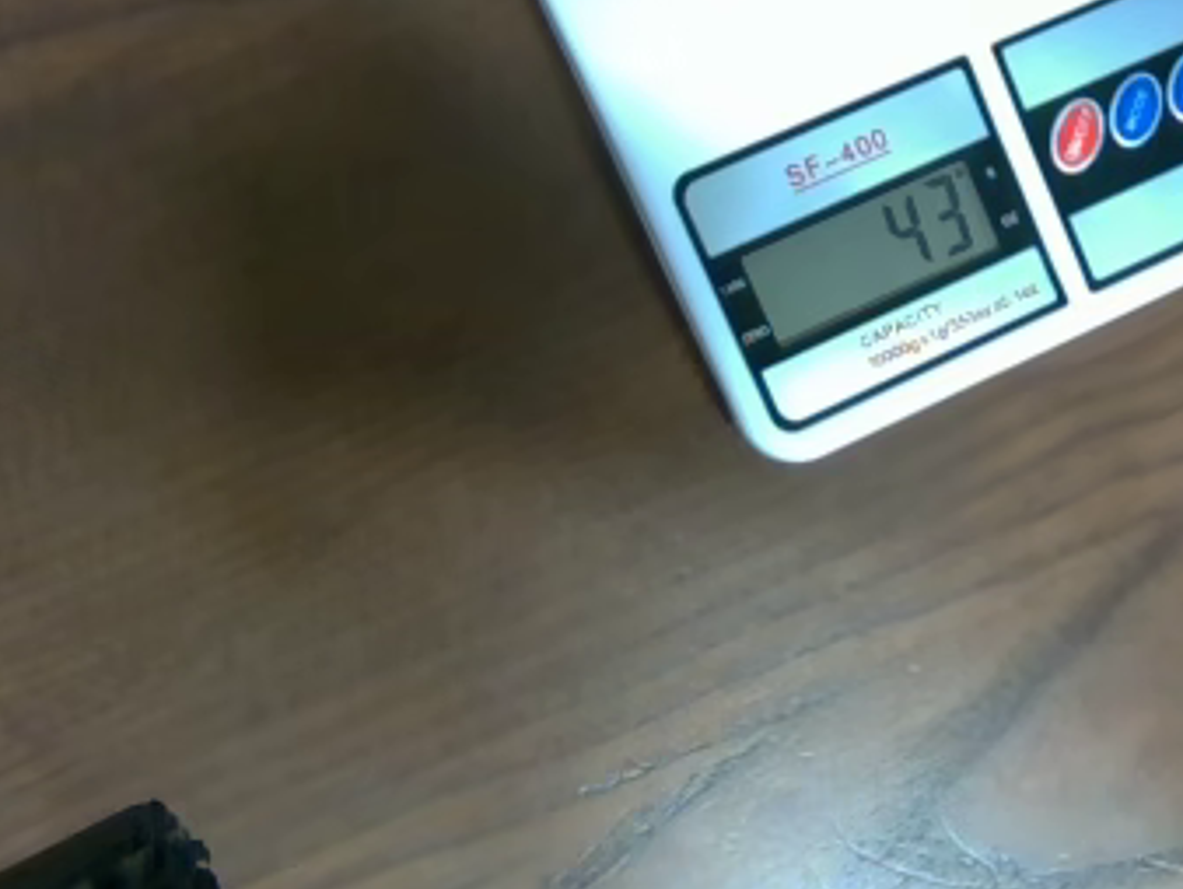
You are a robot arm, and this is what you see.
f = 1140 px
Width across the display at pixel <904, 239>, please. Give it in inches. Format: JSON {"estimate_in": 0.8}
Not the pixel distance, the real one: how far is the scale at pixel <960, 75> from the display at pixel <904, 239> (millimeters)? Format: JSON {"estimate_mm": 36}
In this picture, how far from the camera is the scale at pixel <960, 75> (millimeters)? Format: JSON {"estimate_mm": 233}
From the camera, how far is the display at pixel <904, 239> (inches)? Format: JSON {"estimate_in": 9.1}
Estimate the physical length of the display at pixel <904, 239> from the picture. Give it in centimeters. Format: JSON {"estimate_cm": 5.1}
